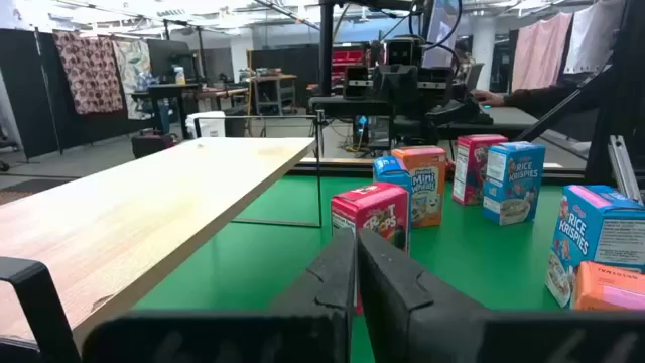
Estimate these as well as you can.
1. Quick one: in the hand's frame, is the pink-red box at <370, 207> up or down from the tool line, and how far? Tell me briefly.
Go 0.071 m down.
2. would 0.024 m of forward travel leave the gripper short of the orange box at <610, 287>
Yep.
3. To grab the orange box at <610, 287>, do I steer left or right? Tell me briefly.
Looks like right.
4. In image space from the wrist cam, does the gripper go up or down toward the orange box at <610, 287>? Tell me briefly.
Down, as the camera sees it.
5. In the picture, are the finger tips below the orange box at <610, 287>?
Nope.
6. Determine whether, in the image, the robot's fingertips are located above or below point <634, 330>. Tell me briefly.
The robot's fingertips appear above point <634, 330> in the image.
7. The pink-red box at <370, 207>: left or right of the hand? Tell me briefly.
For the pink-red box at <370, 207>, it's right.
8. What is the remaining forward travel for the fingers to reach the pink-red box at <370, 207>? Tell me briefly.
0.188 m or so.
